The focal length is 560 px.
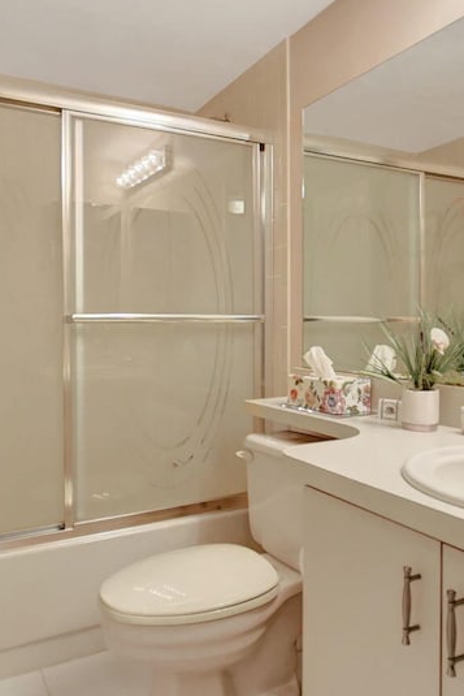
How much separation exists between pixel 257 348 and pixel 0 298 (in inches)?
39.2

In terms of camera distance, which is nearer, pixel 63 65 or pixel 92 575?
pixel 92 575

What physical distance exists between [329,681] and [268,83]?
2066 mm

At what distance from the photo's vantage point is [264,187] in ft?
7.40

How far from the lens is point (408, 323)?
1628mm

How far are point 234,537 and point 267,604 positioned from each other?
78 cm

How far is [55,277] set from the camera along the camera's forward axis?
6.29 ft

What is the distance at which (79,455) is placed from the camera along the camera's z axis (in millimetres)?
1962

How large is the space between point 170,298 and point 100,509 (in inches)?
32.4

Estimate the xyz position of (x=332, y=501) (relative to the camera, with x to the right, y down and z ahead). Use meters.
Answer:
(0.18, 0.28, 1.01)

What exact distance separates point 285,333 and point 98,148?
0.96 m

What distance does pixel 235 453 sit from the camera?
2.26 meters

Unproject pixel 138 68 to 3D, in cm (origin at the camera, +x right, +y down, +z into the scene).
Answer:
(-38, -114, 231)

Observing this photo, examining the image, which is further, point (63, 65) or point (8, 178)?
point (63, 65)

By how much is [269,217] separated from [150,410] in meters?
0.90

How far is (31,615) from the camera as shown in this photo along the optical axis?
178cm

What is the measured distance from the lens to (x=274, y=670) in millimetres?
1586

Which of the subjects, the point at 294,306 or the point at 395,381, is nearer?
the point at 395,381

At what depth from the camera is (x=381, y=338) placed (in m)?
1.72

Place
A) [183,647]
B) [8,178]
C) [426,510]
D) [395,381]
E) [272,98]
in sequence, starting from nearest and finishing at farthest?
1. [426,510]
2. [183,647]
3. [395,381]
4. [8,178]
5. [272,98]

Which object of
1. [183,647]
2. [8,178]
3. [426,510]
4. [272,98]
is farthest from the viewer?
[272,98]

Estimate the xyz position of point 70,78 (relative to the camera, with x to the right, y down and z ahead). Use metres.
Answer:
(-0.68, -1.13, 2.38)

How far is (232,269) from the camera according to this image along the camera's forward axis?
2.27m
